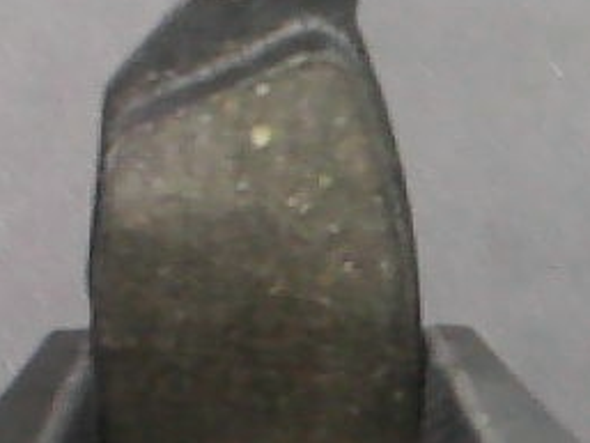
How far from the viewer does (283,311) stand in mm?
116

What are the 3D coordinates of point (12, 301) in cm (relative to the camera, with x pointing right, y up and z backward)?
(-8.5, -2.4, -34.2)

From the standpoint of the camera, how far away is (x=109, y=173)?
0.373 feet

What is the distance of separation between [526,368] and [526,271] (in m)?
0.033

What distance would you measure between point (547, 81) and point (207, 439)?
1.022ft

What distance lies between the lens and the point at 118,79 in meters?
0.116

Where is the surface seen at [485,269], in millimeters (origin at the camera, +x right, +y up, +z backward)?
(61, -15, -366)

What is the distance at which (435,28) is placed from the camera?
411 millimetres

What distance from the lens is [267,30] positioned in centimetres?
11.3

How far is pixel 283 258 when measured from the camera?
0.115m

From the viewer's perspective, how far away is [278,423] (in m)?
0.118

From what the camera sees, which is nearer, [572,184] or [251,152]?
[251,152]

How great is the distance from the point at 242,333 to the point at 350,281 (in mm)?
12

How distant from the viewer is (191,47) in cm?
11.4

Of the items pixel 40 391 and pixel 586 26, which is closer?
pixel 40 391

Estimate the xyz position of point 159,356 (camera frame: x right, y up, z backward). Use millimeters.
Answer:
(-14, -14, -117)

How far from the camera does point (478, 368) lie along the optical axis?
11.4cm

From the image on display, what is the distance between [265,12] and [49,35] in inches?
11.41

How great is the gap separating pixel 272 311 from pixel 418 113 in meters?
0.284
